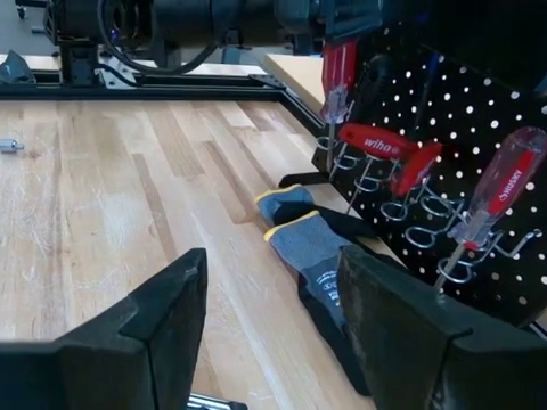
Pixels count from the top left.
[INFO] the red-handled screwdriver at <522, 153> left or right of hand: right
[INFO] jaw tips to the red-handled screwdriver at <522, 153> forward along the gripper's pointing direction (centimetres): 12.2
